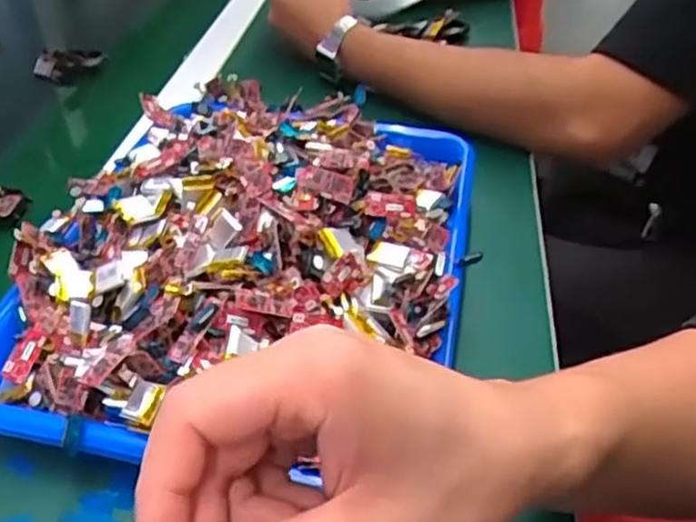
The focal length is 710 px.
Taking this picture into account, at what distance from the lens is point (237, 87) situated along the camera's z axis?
0.519 metres

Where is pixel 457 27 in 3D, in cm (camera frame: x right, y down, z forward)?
(11.9, -25.5, 77.9)

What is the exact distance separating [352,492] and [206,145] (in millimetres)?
257

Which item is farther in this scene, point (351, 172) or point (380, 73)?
point (380, 73)

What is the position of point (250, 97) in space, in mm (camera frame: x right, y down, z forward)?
(-71, -118, 508)

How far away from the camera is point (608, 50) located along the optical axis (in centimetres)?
54.6

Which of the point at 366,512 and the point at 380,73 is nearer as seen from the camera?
the point at 366,512

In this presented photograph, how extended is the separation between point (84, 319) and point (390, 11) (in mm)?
596

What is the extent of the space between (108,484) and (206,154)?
0.186m

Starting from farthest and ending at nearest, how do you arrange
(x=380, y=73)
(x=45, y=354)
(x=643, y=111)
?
1. (x=380, y=73)
2. (x=643, y=111)
3. (x=45, y=354)

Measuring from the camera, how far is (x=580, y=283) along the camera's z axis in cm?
73.9

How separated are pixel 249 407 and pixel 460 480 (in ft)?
0.211

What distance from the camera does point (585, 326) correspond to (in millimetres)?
744

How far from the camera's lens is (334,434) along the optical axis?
0.197 meters

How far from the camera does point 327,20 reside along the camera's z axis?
731 mm

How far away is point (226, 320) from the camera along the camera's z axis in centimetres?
34.7

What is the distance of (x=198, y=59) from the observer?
2.866ft

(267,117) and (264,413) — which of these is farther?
(267,117)

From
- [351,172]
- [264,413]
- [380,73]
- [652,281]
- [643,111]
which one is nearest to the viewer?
[264,413]

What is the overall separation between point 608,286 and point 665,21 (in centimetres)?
29.3

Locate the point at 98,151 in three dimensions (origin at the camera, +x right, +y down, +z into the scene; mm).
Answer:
(-478, -211, 1326)

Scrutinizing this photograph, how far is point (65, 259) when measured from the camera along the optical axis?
389 mm

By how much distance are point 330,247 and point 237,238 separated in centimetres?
5.0
